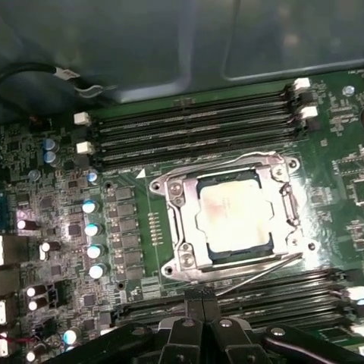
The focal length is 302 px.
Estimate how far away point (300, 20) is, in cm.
15.9
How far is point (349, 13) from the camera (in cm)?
15.9
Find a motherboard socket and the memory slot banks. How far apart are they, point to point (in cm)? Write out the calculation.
Motherboard socket: pixel (177, 223), depth ≈ 19.6 cm
Memory slot banks: pixel (191, 129), depth ≈ 21.0 cm
Difference in the image plane ≈ 6.4 cm
Depth difference = 21.0 - 19.6 = 1.4 cm
Straight-line distance = √(difference in the image plane² + depth difference²) = √(6.4² + 1.4²) = 6.6 cm
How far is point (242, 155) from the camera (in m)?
0.201
